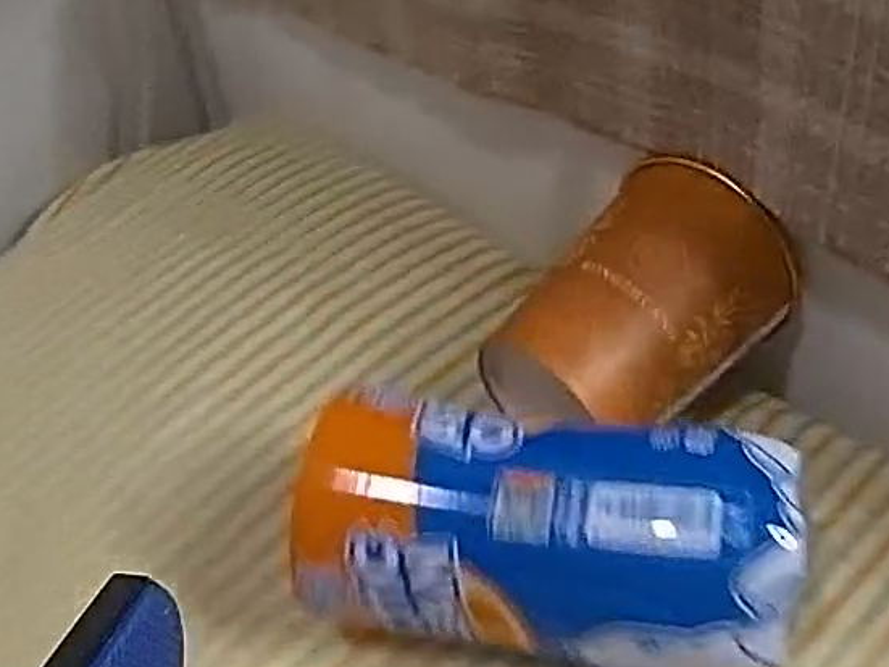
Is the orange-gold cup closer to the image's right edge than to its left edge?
Yes
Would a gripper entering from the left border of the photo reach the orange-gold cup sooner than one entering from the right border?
No
